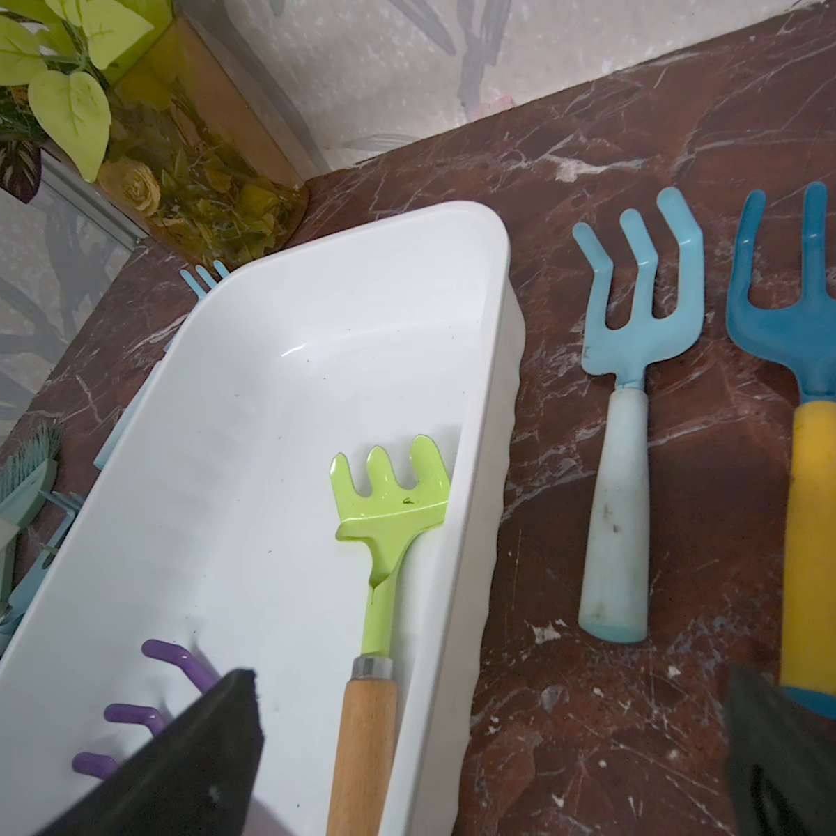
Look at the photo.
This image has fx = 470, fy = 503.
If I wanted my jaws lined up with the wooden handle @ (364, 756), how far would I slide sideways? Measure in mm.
left: 50 mm

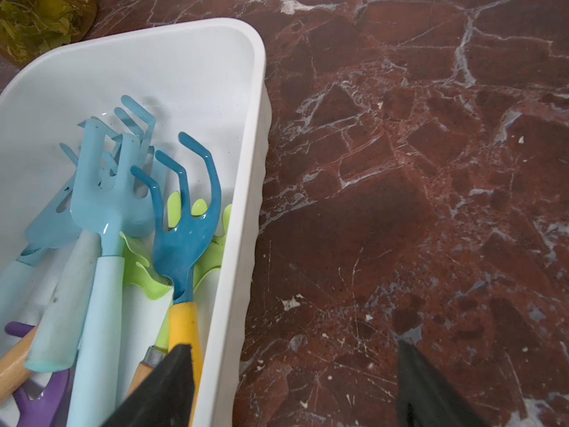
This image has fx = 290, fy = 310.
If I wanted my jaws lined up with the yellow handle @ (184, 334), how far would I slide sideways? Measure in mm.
left: 67 mm

